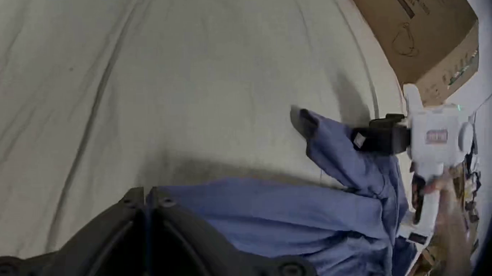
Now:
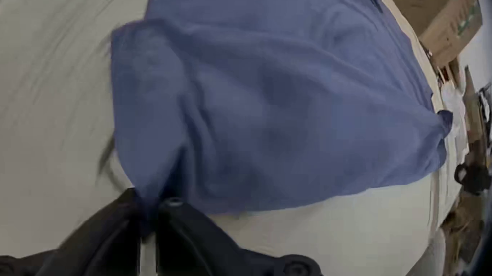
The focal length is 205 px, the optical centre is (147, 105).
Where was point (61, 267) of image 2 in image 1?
on the gripper
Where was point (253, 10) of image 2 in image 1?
hidden
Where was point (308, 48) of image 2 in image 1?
hidden
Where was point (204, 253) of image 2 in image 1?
on the gripper
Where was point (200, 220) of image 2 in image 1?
on the gripper
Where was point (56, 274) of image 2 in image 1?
on the gripper
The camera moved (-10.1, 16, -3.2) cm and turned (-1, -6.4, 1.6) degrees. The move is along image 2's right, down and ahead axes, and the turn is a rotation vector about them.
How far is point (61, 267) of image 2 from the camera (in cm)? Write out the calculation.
Same point in image 1: it moves with the camera, so can't triangulate
Depth: about 4.7 cm
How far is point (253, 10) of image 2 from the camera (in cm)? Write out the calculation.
Same point in image 1: hidden, so can't triangulate
Depth: about 17.2 cm
